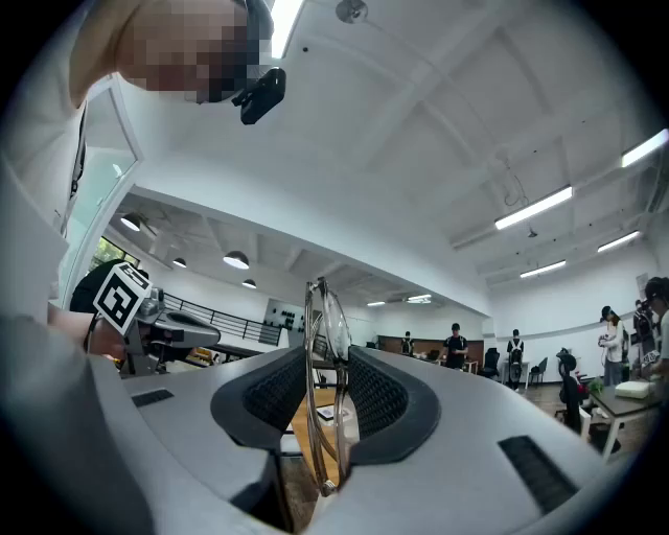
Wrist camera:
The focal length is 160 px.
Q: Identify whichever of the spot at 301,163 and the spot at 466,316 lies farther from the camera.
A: The spot at 466,316
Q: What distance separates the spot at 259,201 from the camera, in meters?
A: About 1.54 metres
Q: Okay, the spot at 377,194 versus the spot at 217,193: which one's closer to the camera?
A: The spot at 217,193
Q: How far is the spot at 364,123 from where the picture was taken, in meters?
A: About 1.70 metres
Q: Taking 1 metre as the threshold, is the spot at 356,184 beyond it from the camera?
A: Yes
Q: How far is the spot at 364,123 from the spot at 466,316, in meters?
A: About 6.38 metres
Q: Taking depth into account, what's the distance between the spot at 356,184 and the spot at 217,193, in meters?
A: About 1.93 metres
